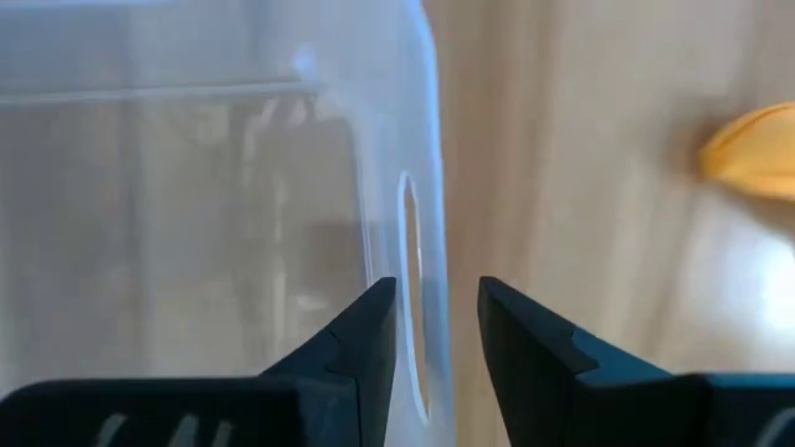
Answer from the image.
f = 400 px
(1) How far must the end effector travel sideways and vertically to aim directly at the yellow lemon?
Solution: Correction is 5 inches right and 1 inch up.
